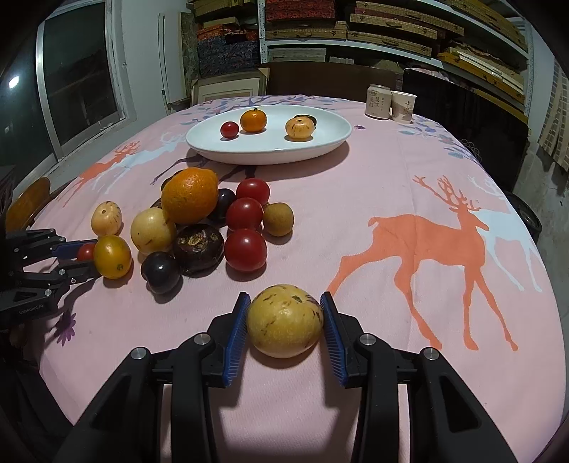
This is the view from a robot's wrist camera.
lens-to-spot at column 261, row 316 distance (cm) ... 9.7
the spot at column 218, row 265 distance from the speckled yellow fruit at column 285, row 320 (cm) ... 8.6
depth to the speckled yellow fruit at column 285, row 320 (cm) ... 9.4
more distant of the spot at column 403, row 374 / the spot at column 447, row 202 ... spot at column 447, row 202
the spot at column 196, row 312 vs the spot at column 218, row 265 farther ... spot at column 218, row 265
the spot at column 348, row 60 z distance from camera (cm) ... 99.1
the spot at column 127, row 107 distance from lens (cm) ... 97.0
